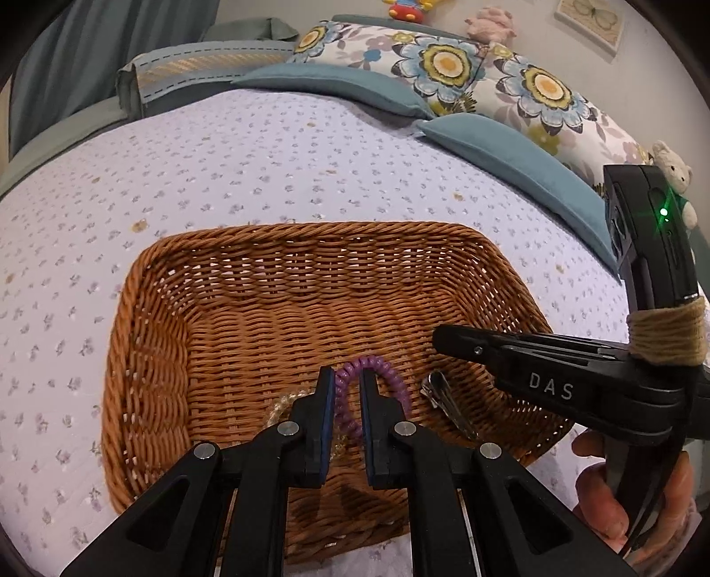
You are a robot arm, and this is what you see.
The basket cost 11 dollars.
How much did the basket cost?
The basket cost 11 dollars.

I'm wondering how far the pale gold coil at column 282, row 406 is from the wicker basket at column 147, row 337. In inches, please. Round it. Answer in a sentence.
As the crow flies, the wicker basket at column 147, row 337 to the pale gold coil at column 282, row 406 is 4 inches.

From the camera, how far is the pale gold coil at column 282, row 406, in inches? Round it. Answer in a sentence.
The picture puts the pale gold coil at column 282, row 406 at a depth of 6 inches.

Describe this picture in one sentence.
A black hand-held gripper reaches toward a purple coil in a brown basket that also holds a pale coil and a silvery clip, on a bed with cushions and pillows behind it.

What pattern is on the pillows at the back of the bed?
Large, colourful flowers

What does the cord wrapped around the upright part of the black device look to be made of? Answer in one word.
Twine

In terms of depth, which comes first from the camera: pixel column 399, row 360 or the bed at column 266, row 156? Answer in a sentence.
In this photo, of pixel column 399, row 360 and the bed at column 266, row 156, the one closer to the camera is pixel column 399, row 360.

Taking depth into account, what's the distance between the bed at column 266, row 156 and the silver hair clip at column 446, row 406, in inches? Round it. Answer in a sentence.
Measured in 3D, the distance from the bed at column 266, row 156 to the silver hair clip at column 446, row 406 is 16 inches.

